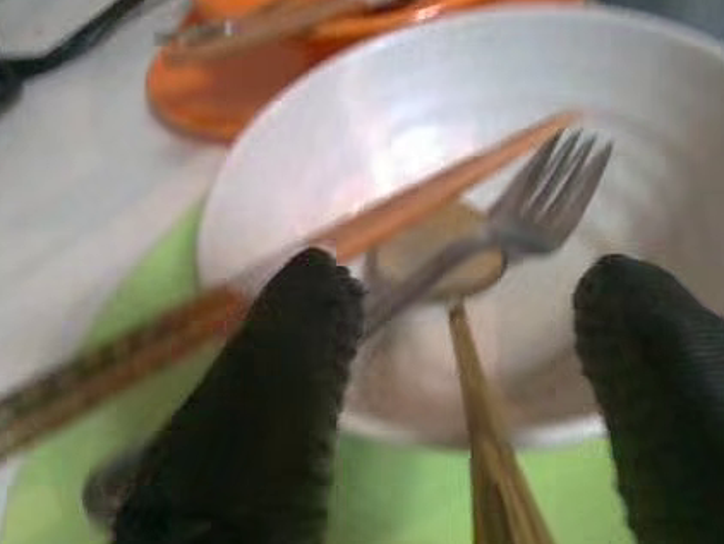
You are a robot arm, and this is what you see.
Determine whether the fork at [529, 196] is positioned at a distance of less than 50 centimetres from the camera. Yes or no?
Yes.
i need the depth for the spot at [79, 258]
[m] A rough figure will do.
0.32 metres.
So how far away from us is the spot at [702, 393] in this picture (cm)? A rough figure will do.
7 centimetres.
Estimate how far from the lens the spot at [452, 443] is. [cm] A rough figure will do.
13 centimetres.
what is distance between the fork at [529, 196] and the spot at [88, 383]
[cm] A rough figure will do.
14 centimetres.
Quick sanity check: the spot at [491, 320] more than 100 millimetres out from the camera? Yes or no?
Yes.
